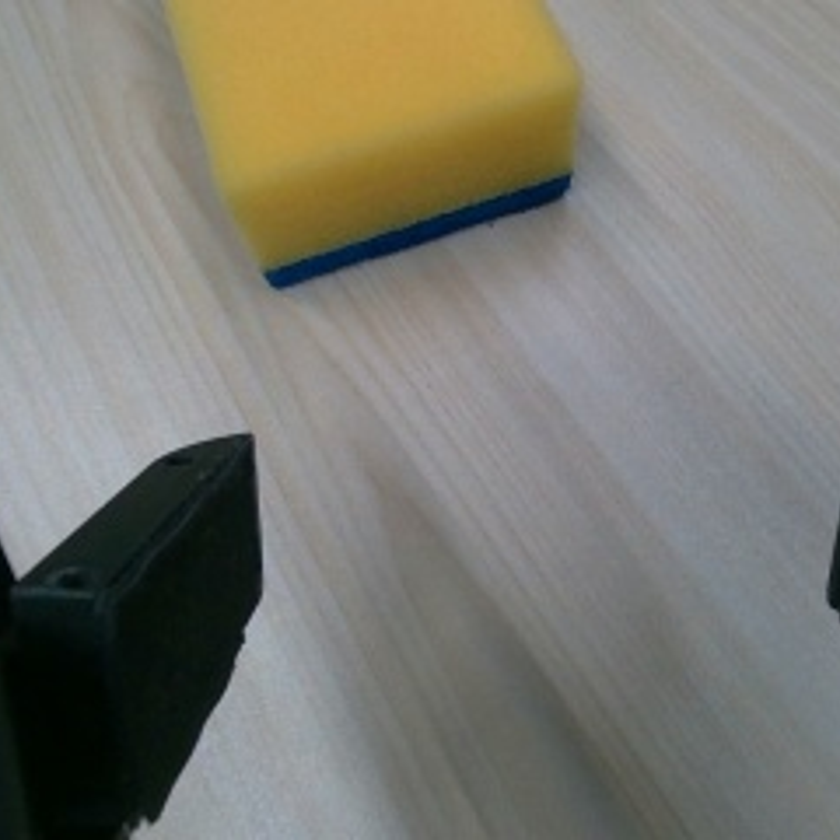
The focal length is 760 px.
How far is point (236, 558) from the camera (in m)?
0.079
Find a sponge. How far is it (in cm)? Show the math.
Pixel: (376, 120)
Opposite edges: (206, 150), (566, 46)
Span in pixels = sqrt((566 - 206)^2 + (150 - 46)^2) = 375 px
Actual span ≈ 6.9 cm
Depth = focal length * actual span / span in pixels = 760 * 6.9 / 375 = 14.0 cm
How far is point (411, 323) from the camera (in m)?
0.159
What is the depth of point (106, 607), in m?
0.056
